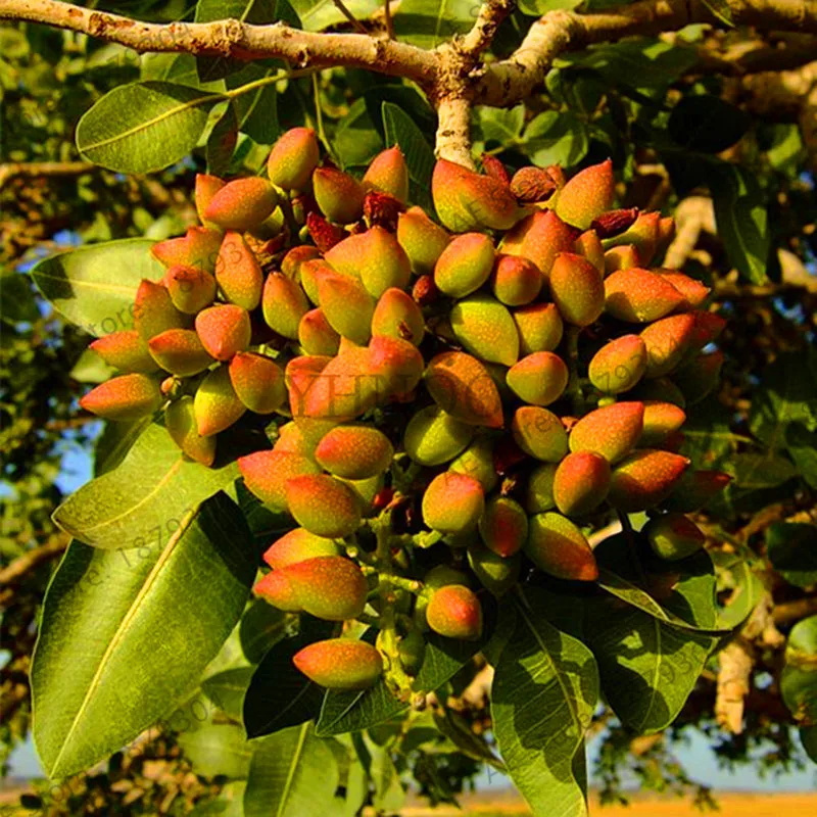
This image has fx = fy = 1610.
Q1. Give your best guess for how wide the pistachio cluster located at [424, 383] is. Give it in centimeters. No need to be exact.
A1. 16 cm or so.

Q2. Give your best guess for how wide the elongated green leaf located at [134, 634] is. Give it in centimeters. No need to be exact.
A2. 5 cm or so.

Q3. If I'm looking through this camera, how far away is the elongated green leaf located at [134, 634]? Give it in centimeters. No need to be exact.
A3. Around 44 cm.

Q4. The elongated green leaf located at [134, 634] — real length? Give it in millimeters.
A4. Roughly 86 mm.

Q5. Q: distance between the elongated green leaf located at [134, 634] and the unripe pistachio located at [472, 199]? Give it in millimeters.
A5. Close to 148 mm.

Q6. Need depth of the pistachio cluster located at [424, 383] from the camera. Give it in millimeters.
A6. Somewhere near 408 mm.

